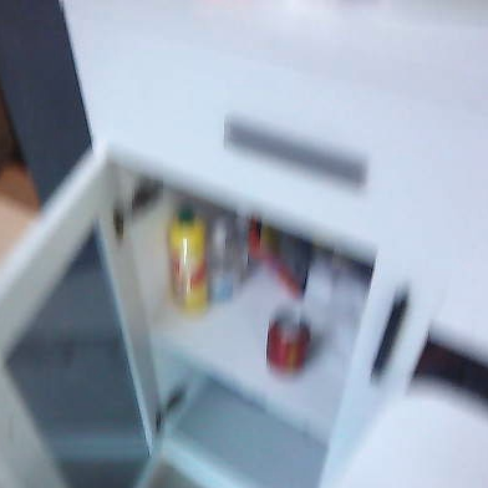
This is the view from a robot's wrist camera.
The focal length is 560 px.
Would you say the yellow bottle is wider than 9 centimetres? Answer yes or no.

no

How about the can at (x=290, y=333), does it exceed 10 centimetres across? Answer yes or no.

no

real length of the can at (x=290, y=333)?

around 9.7 centimetres

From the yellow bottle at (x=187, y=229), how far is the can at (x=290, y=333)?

around 23.4 centimetres

